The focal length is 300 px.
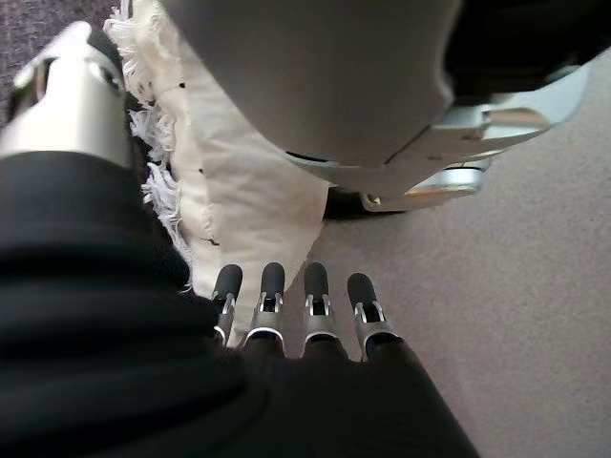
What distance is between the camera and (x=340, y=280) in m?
0.633

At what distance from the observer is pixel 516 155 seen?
0.554 meters

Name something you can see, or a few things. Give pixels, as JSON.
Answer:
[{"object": "cushion", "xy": [239, 191]}]

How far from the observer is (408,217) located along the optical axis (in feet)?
1.958
